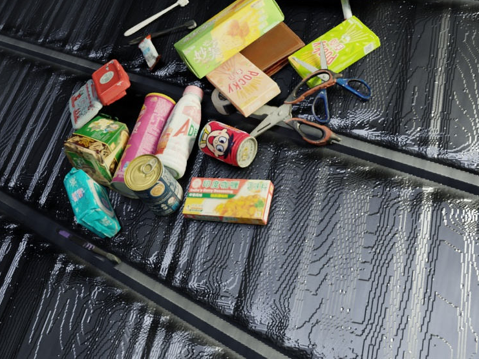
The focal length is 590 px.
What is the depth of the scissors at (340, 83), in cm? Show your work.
Opposite edges: (294, 58), (329, 121)
Actual size across the view ~ 13.5 cm
Size in the image = sqrt((329 - 294)**2 + (121 - 58)**2) = 72 px
Depth = focal length * actual size / size in the image = 590 * 13.5 / 72 = 110.6 cm
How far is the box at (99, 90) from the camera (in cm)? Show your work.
Opposite edges: (70, 116), (128, 75)
Actual size across the view ~ 15.8 cm
Size in the image = sqrt((128 - 70)**2 + (116 - 75)**2) = 71 px
Depth = focal length * actual size / size in the image = 590 * 15.8 / 71 = 131.3 cm
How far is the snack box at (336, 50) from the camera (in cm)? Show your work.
Opposite edges: (298, 74), (370, 29)
Actual size across the view ~ 16.5 cm
Size in the image = sqrt((370 - 298)**2 + (74 - 29)**2) = 85 px
Depth = focal length * actual size / size in the image = 590 * 16.5 / 85 = 114.5 cm
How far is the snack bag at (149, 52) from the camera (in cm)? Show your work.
Opposite edges: (142, 38), (154, 66)
Actual size across the view ~ 7.1 cm
Size in the image = sqrt((154 - 142)**2 + (66 - 38)**2) = 30 px
Depth = focal length * actual size / size in the image = 590 * 7.1 / 30 = 139.6 cm
